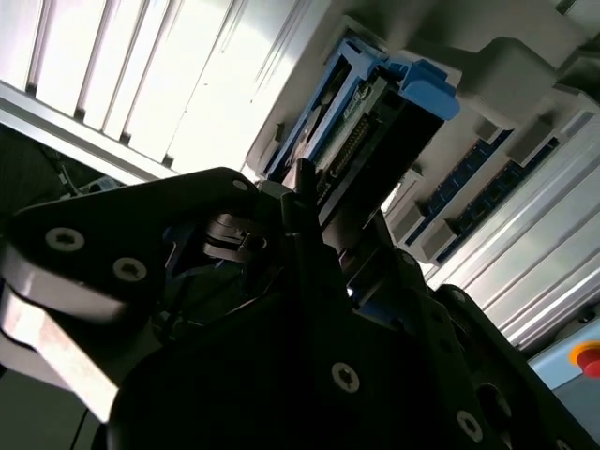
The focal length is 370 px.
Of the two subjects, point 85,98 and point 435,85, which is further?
point 85,98

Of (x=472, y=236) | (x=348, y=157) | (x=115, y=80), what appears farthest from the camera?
(x=472, y=236)

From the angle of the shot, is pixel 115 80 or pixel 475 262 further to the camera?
pixel 475 262

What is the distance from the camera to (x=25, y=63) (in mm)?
292

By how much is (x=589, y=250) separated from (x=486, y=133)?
190 mm

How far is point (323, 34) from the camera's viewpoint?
0.27m

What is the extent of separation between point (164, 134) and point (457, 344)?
297 mm

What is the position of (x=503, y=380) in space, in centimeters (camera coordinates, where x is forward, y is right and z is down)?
(10.0, 5.6, 4.3)

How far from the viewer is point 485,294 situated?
399 mm

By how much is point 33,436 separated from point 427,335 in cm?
192.1

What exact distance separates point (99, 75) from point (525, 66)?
11.69 inches

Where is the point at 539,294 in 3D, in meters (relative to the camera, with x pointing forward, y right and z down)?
(0.397, 0.260, 0.078)

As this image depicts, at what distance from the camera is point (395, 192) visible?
0.32 metres

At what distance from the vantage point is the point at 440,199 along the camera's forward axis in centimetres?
31.7

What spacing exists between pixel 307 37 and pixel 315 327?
0.853 feet

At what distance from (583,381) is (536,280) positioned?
0.14 metres

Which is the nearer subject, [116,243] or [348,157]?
[116,243]

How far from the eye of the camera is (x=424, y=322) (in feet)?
0.30

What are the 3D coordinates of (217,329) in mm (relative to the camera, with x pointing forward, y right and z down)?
(72, -16, 21)

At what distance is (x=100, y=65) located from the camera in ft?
0.96

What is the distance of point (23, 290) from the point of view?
6.6 centimetres

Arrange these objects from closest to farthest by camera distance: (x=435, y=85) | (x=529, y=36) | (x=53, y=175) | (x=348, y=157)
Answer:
(x=435, y=85), (x=348, y=157), (x=529, y=36), (x=53, y=175)

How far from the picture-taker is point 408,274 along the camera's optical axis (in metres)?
0.12
